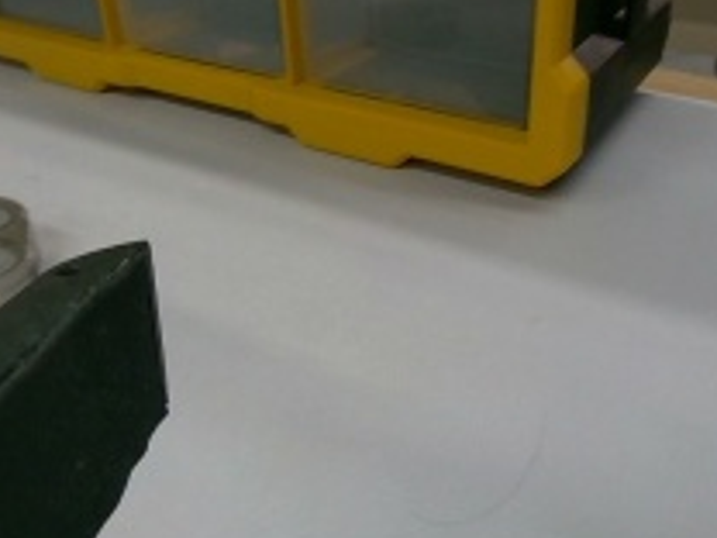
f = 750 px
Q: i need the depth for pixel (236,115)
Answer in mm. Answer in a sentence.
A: Pixel (236,115) appears at a camera distance of 384 mm.
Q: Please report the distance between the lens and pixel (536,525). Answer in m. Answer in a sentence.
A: Looking through the camera, pixel (536,525) is about 0.170 m away.
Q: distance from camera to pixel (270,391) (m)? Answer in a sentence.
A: The range from the camera to pixel (270,391) is 0.213 m.
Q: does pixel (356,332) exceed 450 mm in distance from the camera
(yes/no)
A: No
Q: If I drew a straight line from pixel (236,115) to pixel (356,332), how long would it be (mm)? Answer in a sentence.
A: The distance of pixel (236,115) from pixel (356,332) is about 191 mm.
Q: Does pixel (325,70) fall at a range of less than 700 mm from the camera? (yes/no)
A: Yes
